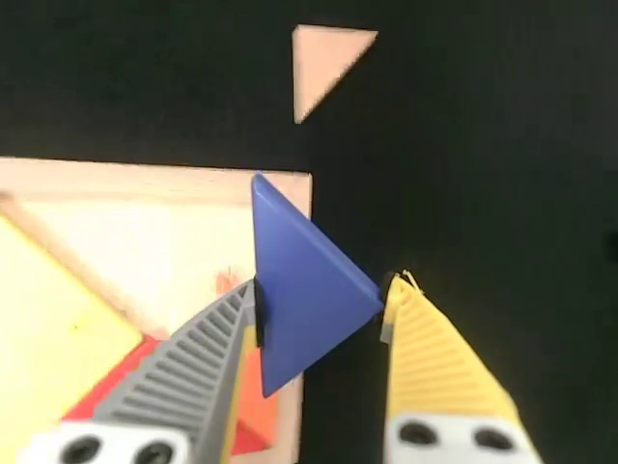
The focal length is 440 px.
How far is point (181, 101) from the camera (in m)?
0.163
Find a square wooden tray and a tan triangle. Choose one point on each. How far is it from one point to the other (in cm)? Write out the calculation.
Square wooden tray: at (145, 181), depth ≈ 15.9 cm
Tan triangle: at (323, 63), depth ≈ 17.9 cm
Gap across the image ≈ 8.2 cm
Depth gap = 17.9 − 15.9 = 2.0 cm
Distance = √(gap across the image² + depth gap²) = √(8.2² + 2.0²) = 8.4 cm
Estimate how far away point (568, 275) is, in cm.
24.3
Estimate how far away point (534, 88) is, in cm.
22.5
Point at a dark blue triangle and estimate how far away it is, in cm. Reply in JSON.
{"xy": [306, 280], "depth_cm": 12.0}
